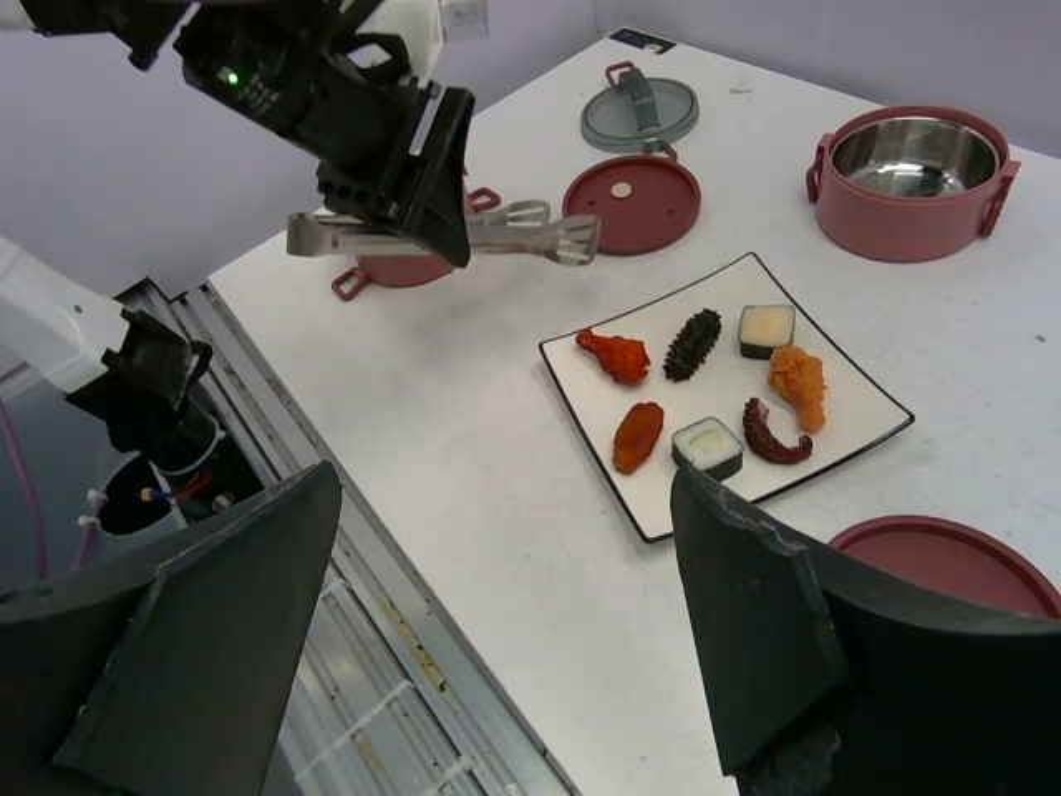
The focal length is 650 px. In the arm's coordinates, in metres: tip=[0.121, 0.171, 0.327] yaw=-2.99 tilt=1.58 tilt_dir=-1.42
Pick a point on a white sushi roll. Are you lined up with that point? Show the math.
White sushi roll: pixel (705, 443)
Spot straight below the gripper: (628, 764)
Error right in the picture ≈ 0.076 m
Error up in the picture ≈ 0.198 m
Picture right, in the arm's axes = (cos(yaw), sin(yaw)) = (cos(-2.99), sin(-2.99)) = (-0.989, -0.151)
Picture up, in the arm's axes = (-sin(yaw), cos(yaw)) = (0.151, -0.989)
Move = error right × picture right + error up × picture up = 0.076 × (-0.989, -0.151) + 0.198 × (0.151, -0.989) = (-0.045, -0.207) m
Target = tip + move = (0.121, 0.171) + (-0.045, -0.207) = (0.076, -0.036) m
Distance to move = √((-0.045)² + (-0.207)²) = 0.212 m
Lined up (within 0.02 m)? 0.212 ≥ 0.02, so no
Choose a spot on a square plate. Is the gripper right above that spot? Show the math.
Square plate: pixel (864, 415)
Spot straight below the gripper: (628, 764)
Error right in the picture ≈ 0.194 m
Error up in the picture ≈ 0.217 m
Picture right, in the arm's axes = (cos(yaw), sin(yaw)) = (cos(-2.99), sin(-2.99)) = (-0.989, -0.151)
Picture up, in the arm's axes = (-sin(yaw), cos(yaw)) = (0.151, -0.989)
Move = error right × picture right + error up × picture up = 0.194 × (-0.989, -0.151) + 0.217 × (0.151, -0.989) = (-0.159, -0.244) m
Target = tip + move = (0.121, 0.171) + (-0.159, -0.244) = (-0.038, -0.073) m
Distance to move = √((-0.159)² + (-0.244)²) = 0.291 m
Lined up (within 0.02 m)? 0.291 ≥ 0.02, so no
